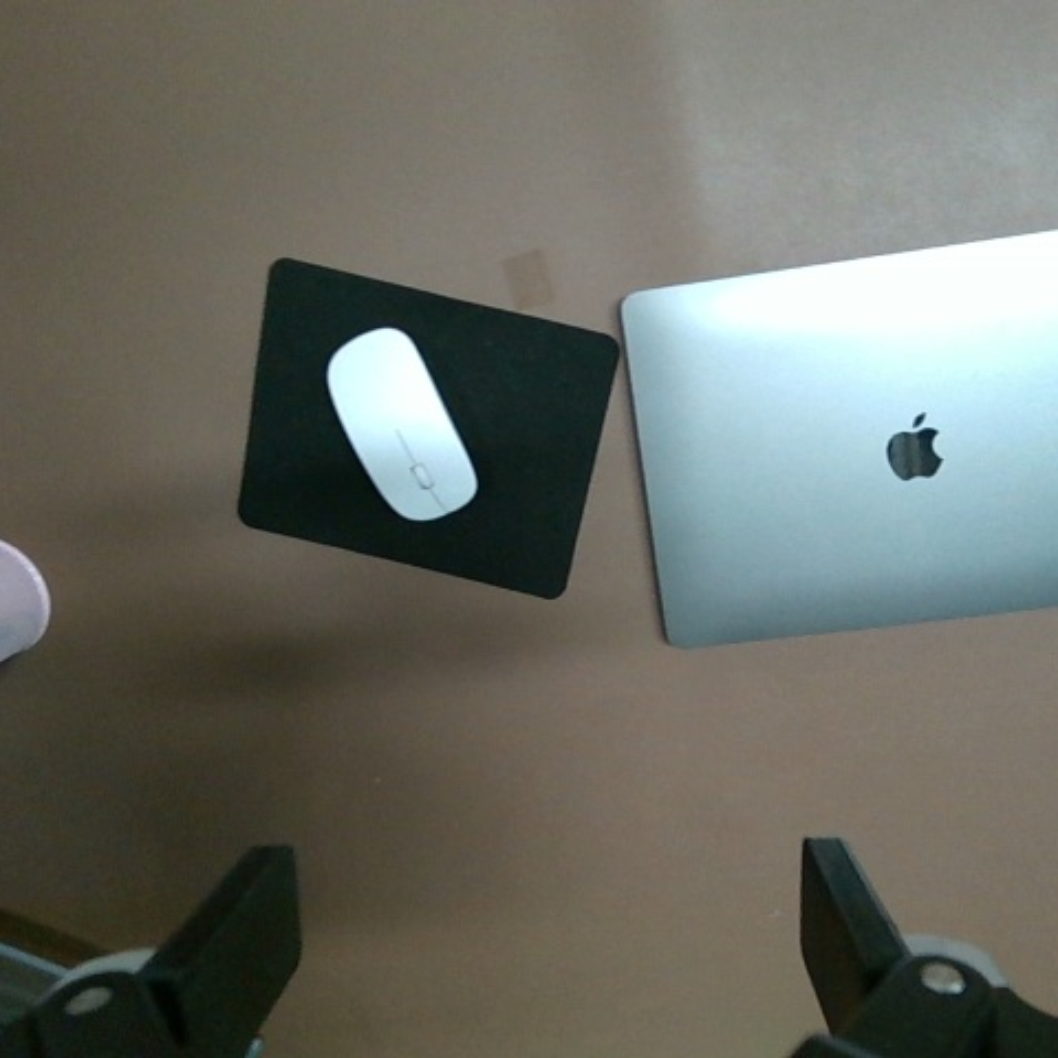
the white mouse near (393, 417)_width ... 5.4cm
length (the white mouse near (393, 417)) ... 11.1cm
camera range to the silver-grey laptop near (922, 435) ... 47.9cm
